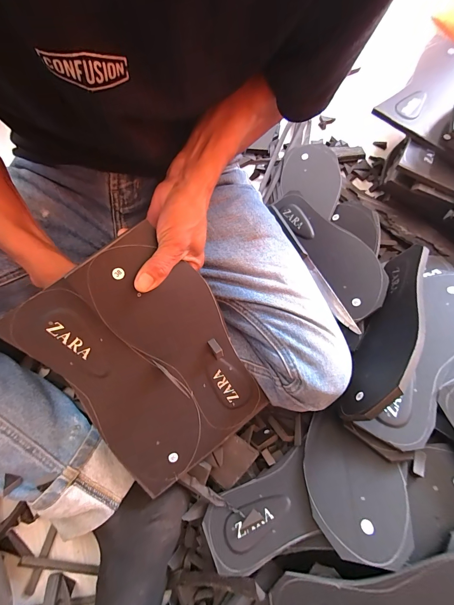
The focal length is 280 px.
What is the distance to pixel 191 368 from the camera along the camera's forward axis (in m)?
0.314

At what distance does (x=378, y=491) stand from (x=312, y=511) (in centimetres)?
7.3

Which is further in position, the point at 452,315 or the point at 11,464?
the point at 452,315

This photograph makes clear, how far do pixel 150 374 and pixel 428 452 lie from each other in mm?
328

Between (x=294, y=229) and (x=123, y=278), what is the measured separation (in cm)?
30.9

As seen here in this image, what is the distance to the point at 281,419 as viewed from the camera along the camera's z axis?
386 millimetres

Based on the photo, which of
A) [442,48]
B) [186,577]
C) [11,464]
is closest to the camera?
[11,464]

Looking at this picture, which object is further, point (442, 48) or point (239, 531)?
point (442, 48)

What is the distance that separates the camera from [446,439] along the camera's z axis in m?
0.316

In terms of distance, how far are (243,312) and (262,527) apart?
240 millimetres

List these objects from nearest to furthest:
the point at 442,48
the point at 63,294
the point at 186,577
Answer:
the point at 63,294
the point at 186,577
the point at 442,48

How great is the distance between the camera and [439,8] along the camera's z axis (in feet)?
2.351

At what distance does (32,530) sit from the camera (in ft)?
1.206

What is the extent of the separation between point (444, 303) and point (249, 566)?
0.387 meters

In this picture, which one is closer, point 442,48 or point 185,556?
point 185,556

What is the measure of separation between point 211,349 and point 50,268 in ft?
0.610

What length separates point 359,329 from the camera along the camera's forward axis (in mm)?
379

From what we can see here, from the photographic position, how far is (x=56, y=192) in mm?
356

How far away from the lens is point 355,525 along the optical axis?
0.929ft

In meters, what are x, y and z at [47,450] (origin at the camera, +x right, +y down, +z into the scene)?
(-0.203, 0.167, 0.318)

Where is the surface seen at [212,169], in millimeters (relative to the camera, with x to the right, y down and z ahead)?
(-14, -132, 280)

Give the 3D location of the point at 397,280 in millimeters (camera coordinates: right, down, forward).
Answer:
(232, -29, 382)

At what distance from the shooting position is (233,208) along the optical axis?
0.380m
